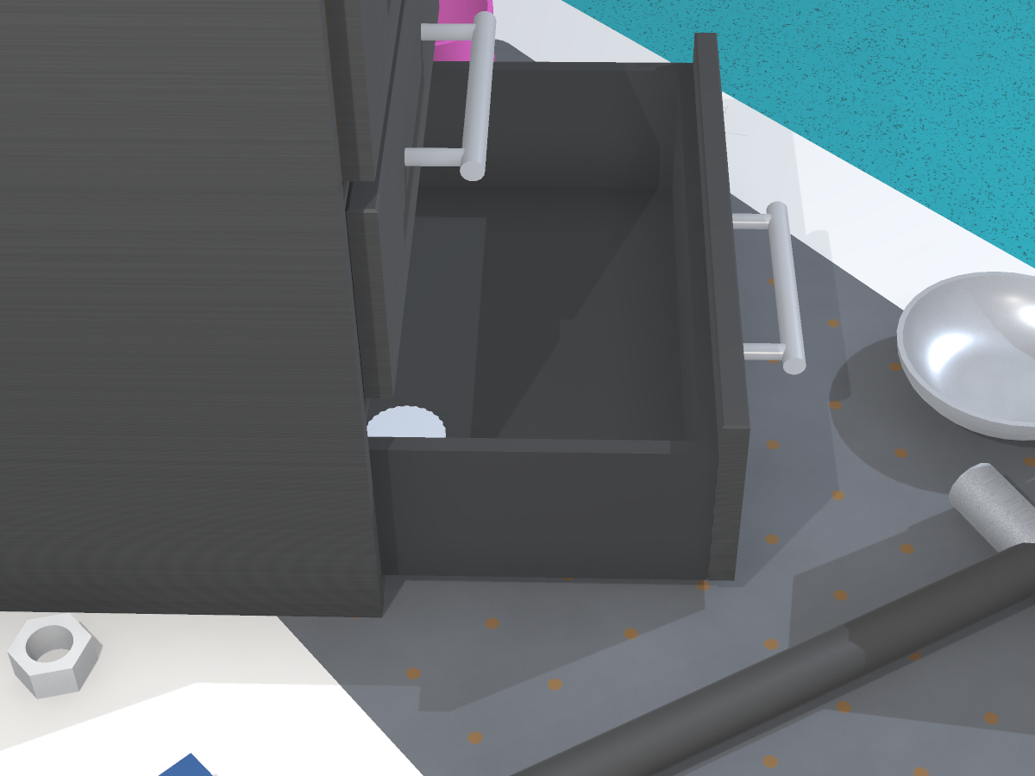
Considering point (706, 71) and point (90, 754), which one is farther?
point (706, 71)

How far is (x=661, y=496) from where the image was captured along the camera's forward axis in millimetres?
800

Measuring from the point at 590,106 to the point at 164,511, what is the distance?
0.359m

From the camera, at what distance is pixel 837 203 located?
1055mm

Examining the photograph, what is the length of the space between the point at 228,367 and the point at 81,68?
14.6 cm

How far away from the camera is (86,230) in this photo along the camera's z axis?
2.246ft

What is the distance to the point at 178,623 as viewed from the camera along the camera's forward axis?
83.7cm

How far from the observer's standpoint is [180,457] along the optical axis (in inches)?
30.24

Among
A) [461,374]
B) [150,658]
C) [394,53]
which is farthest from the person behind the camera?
[461,374]

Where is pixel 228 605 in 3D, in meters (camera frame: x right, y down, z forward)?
(-0.132, 0.100, 0.835)

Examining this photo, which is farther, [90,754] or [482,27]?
[482,27]

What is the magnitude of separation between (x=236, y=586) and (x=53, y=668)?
0.087 m

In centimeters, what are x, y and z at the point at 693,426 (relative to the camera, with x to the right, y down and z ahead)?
(8.0, 1.8, 83.2)

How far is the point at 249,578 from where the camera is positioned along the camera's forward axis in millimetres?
821

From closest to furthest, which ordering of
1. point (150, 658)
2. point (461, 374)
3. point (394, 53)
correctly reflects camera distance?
point (394, 53), point (150, 658), point (461, 374)

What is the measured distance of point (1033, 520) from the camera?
2.756 feet

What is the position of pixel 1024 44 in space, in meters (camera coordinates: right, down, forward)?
(0.670, -0.455, 2.411)

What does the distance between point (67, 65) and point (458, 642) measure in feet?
1.067

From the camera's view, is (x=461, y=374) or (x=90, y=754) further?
(x=461, y=374)

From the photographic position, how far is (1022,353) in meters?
0.954

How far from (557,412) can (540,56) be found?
1.118 ft

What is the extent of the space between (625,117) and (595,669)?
342 mm

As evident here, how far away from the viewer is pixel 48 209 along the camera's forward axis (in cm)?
67.8
